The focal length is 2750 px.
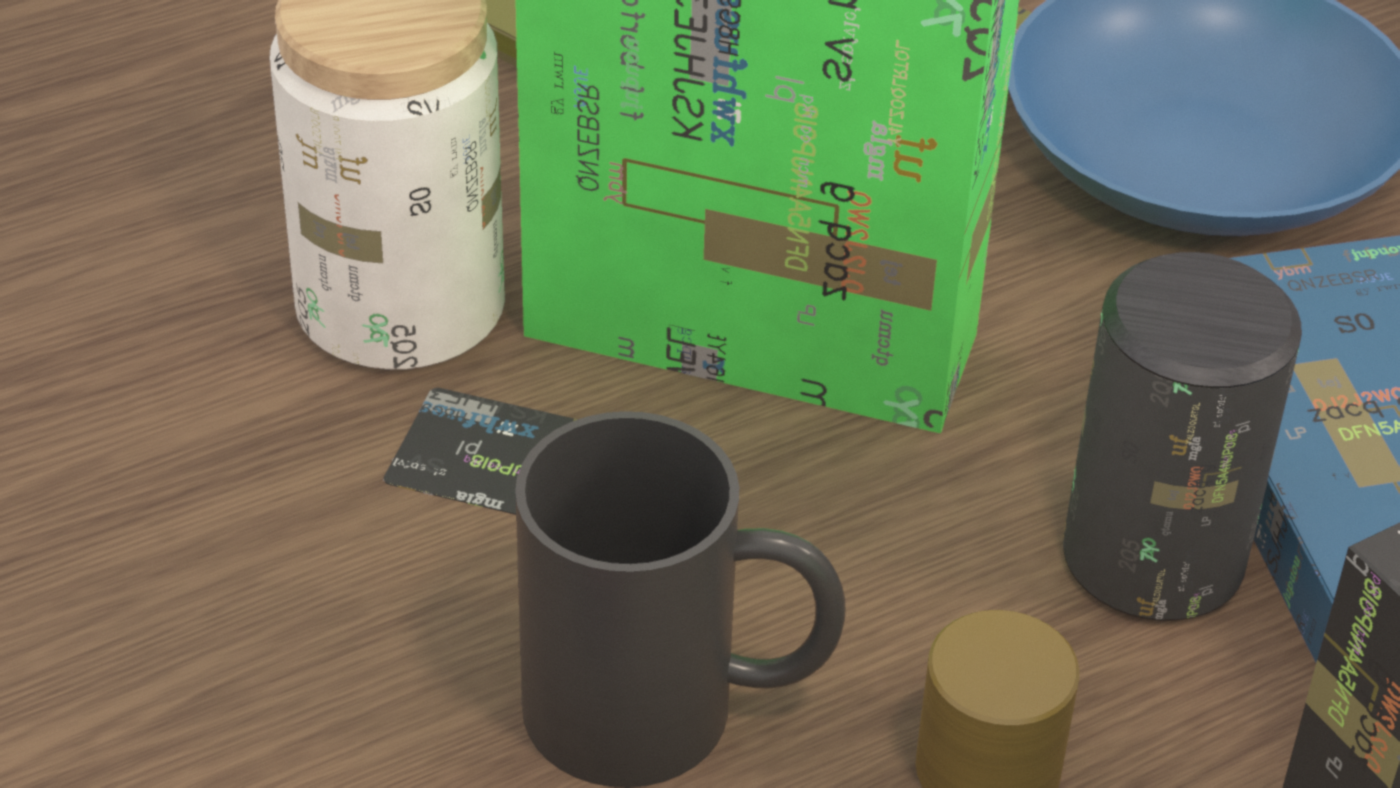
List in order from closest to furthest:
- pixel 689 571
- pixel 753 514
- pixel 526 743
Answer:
pixel 689 571
pixel 526 743
pixel 753 514

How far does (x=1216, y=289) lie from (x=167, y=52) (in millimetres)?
507

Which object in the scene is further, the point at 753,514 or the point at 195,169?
the point at 195,169

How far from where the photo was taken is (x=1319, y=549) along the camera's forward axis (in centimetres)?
95.7

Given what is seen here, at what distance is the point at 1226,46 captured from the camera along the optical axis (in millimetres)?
1200

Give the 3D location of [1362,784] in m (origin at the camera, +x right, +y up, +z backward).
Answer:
(0.193, -0.114, -0.801)

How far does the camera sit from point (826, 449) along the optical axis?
103.2cm

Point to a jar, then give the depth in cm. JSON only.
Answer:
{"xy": [390, 175], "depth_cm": 98.5}

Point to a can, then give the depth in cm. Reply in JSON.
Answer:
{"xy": [1179, 434], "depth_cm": 90.6}

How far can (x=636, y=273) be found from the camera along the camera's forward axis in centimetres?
103.2

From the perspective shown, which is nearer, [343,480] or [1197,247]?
[343,480]

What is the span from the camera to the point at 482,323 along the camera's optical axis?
1.058m

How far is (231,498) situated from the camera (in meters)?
1.006

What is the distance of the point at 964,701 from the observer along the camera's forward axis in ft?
2.868

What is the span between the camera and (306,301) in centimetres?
104.8

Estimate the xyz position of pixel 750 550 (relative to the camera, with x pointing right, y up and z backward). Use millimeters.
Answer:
(16, -50, -872)

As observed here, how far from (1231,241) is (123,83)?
47.5 centimetres

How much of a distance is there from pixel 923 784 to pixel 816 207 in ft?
0.693

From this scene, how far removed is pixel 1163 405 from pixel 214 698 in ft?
1.099
